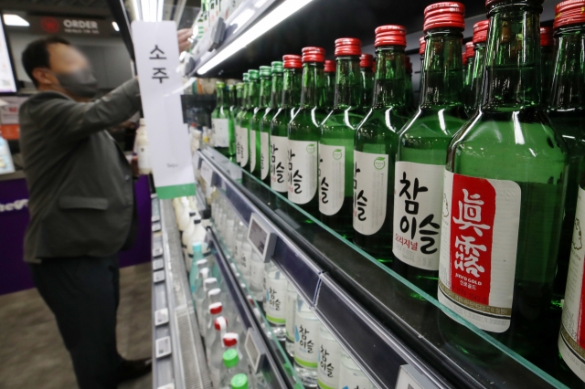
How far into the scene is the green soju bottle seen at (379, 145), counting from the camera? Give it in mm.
approximately 416 mm
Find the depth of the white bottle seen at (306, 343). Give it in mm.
approximately 534 mm
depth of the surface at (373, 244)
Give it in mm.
approximately 424 mm
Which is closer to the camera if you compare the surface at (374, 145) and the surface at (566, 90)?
the surface at (566, 90)
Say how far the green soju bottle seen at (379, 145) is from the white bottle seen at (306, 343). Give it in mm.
approximately 265 mm
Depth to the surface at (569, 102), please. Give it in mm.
approximately 341 mm
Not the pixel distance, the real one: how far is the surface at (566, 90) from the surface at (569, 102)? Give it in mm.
approximately 9 mm
